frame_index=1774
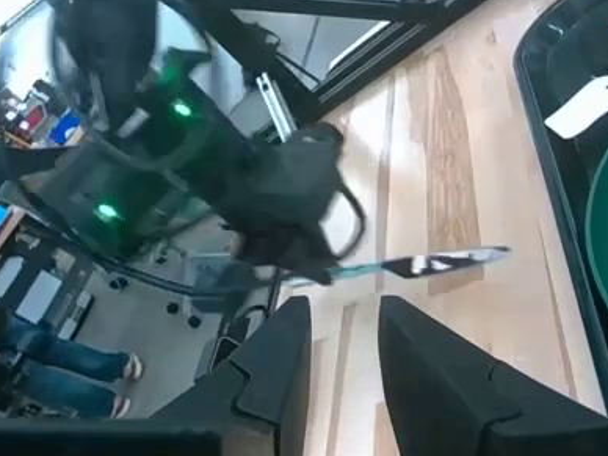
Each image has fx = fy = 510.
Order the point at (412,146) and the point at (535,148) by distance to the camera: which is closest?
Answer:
the point at (535,148)
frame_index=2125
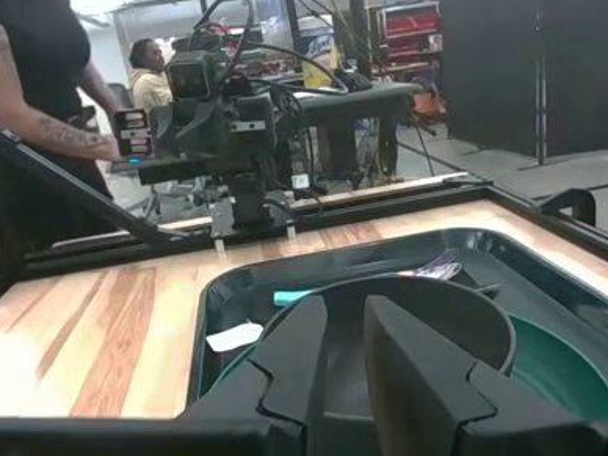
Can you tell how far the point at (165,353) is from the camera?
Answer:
487 millimeters
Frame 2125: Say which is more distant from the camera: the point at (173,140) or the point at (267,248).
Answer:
the point at (267,248)
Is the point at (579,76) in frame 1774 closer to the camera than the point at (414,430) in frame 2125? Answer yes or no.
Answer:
no
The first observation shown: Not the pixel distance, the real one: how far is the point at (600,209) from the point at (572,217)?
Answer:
40 millimeters
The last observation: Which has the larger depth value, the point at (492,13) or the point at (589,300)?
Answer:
the point at (492,13)
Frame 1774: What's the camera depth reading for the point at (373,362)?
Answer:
384 millimeters
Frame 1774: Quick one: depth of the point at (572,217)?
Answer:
318 millimeters
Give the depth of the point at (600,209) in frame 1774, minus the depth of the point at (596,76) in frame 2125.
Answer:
-3553 millimeters
